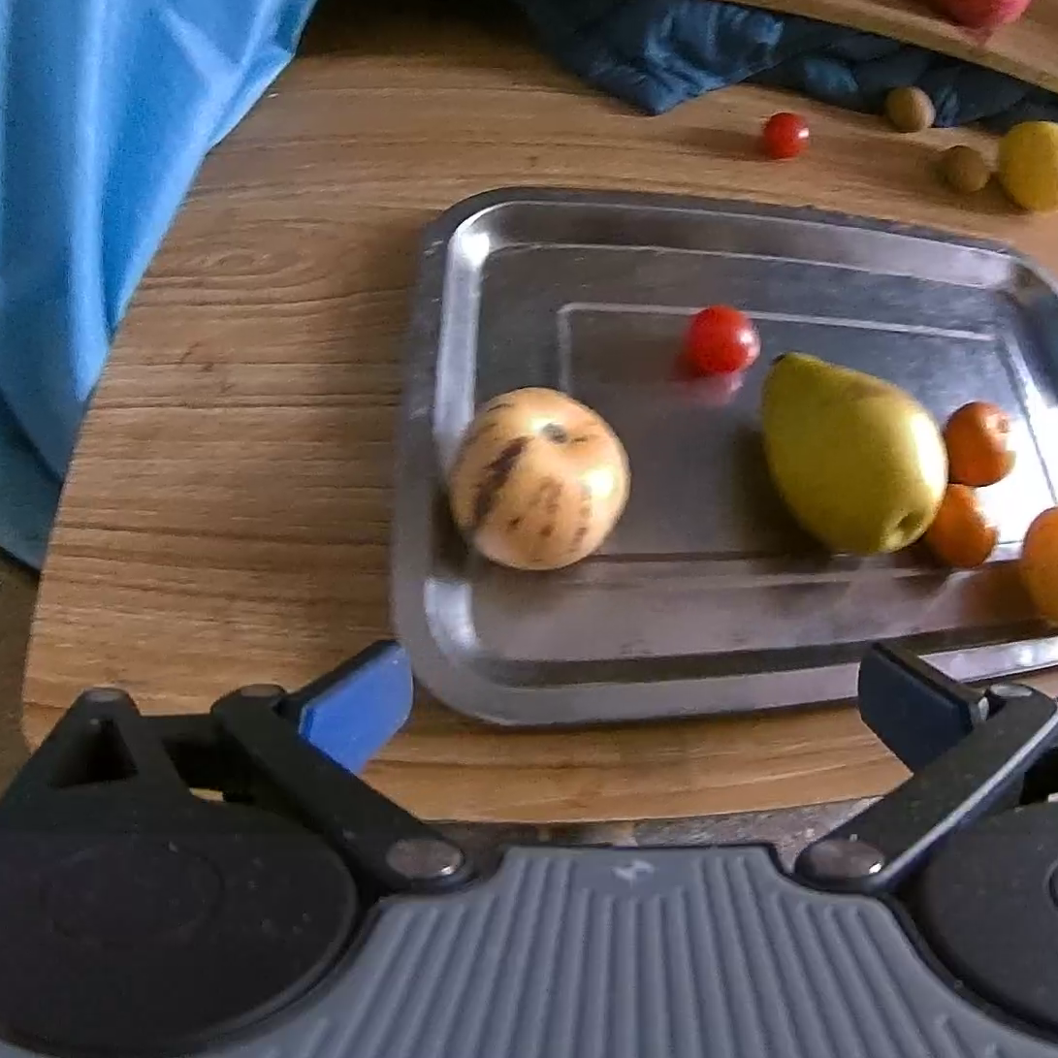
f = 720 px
Does the small round tan-brown fruit seen at (539, 473) measure wider than 2.4 cm across?

yep

For this image, determine the depth of the small round tan-brown fruit seen at (539, 473). Report lengths in cm. Round it.

18

Okay, the yellow-green pear versus the lemon seen at (1041, 163): which one's closer to the camera?

yellow-green pear

